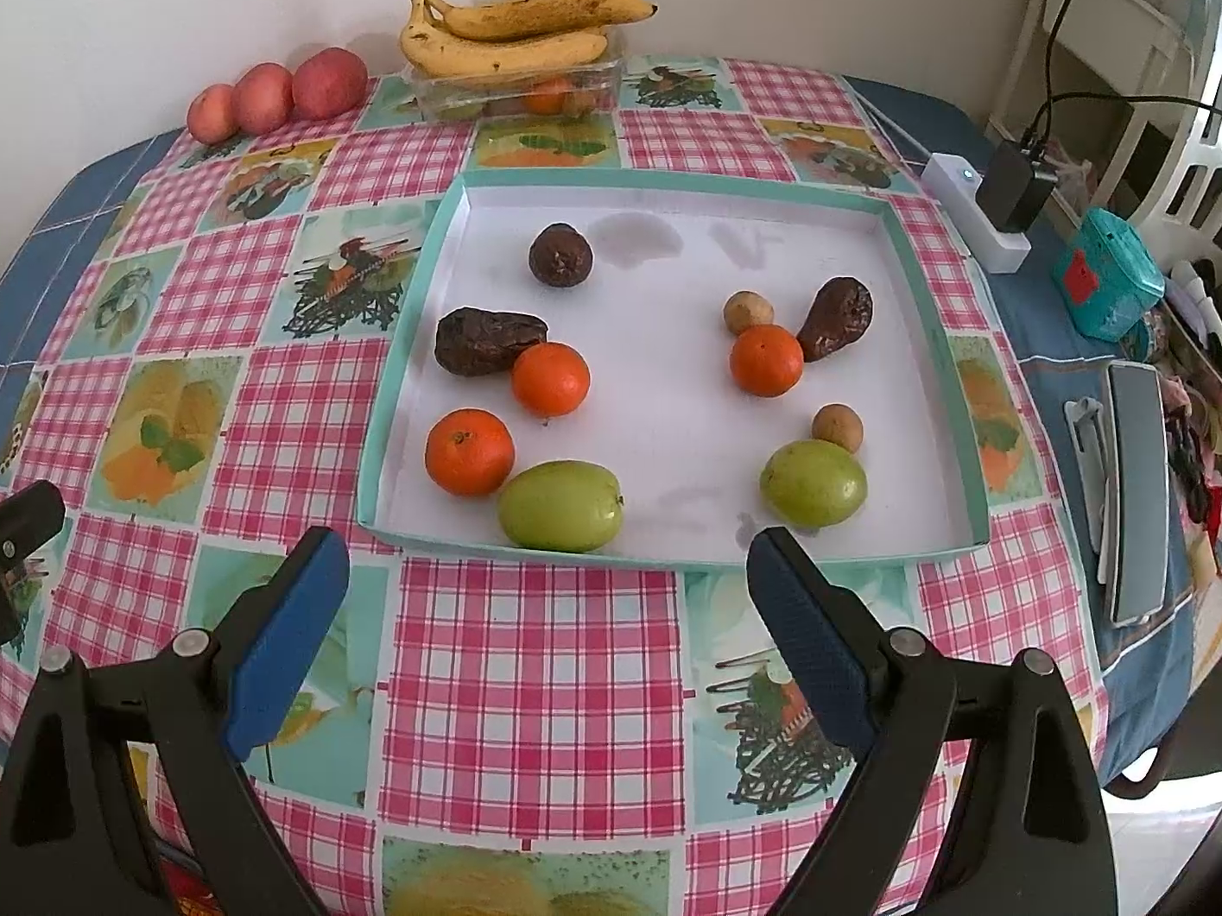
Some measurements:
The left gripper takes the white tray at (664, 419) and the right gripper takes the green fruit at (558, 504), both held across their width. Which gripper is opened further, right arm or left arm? left arm
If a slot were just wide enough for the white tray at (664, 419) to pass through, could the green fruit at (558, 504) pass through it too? yes
